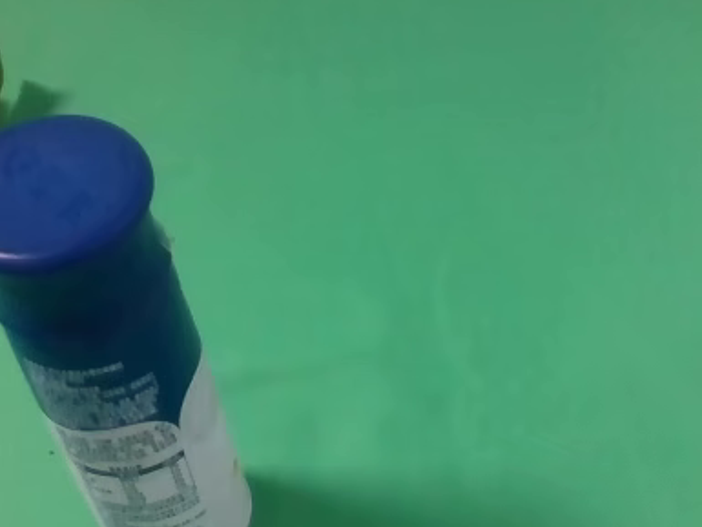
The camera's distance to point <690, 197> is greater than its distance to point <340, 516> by 0.088 m.
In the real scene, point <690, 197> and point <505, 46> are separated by 0.131 m, point to point.
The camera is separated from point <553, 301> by 0.459 m.
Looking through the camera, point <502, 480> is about 0.407 m away.
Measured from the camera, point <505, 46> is 0.566 m away.
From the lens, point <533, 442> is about 0.417 m away.
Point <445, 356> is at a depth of 0.445 m.
